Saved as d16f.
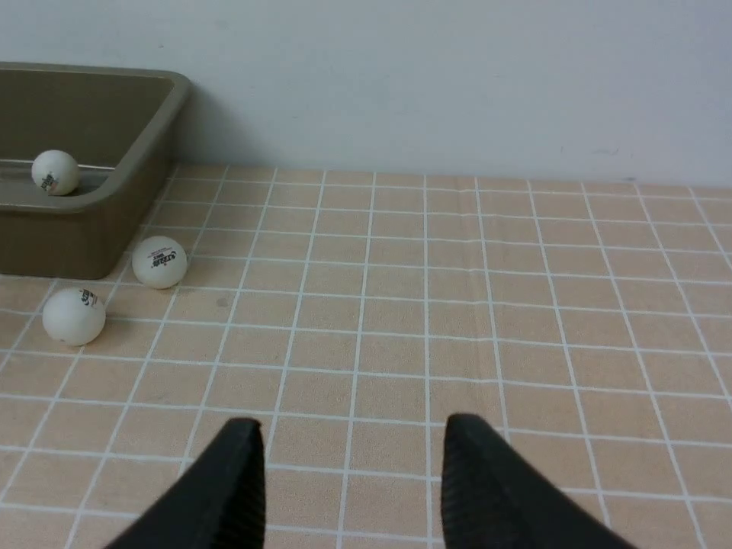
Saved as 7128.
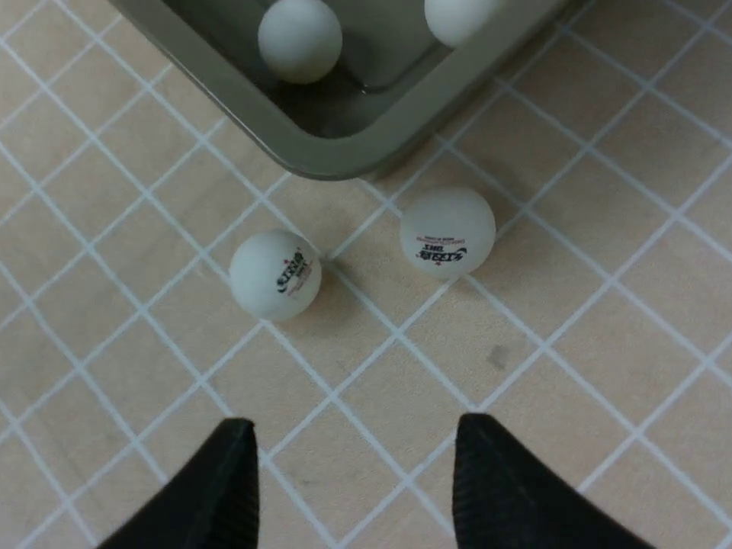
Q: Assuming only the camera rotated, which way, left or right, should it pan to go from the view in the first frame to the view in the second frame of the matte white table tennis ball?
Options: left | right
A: left
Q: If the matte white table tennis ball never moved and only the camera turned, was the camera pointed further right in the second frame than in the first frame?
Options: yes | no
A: no
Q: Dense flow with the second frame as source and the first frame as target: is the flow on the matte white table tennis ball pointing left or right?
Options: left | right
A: left
